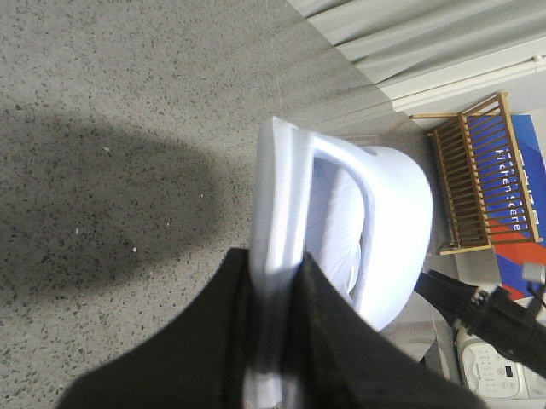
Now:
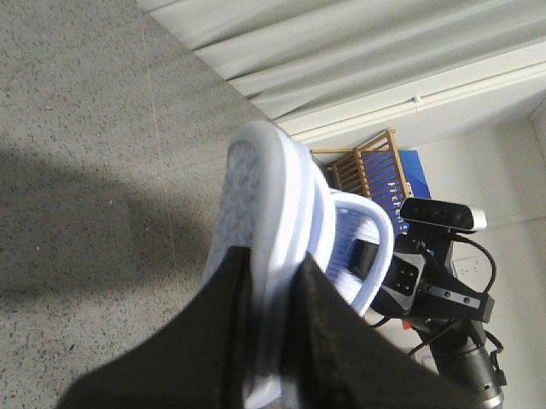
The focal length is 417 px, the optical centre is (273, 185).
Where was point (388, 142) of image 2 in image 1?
[499, 106]
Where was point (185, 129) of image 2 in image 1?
[301, 94]
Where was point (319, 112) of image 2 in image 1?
[425, 75]
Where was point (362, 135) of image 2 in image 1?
[469, 98]
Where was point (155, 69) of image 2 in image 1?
[277, 38]
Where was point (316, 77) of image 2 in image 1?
[426, 38]
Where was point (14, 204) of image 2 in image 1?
[186, 158]
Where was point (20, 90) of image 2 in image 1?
[184, 63]
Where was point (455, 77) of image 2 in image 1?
out of view
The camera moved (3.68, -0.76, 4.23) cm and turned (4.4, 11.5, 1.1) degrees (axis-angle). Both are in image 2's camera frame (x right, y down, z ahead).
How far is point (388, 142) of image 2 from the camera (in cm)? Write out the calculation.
In image 1: (499, 106)
Lens distortion: small
With the camera's turn undone = (499, 106) rotated by (-4.4, -11.5, -1.1) degrees = (397, 141)
Parallax in x = 397 - 388 = 9 px, too small to triangulate
Estimated depth ≈ 133.7 cm
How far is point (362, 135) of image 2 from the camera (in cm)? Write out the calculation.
In image 1: (469, 98)
Lens distortion: small
With the camera's turn undone = (469, 98) rotated by (-4.4, -11.5, -1.1) degrees = (371, 133)
Parallax in x = 371 - 362 = 9 px, too small to triangulate
Estimated depth ≈ 130.7 cm
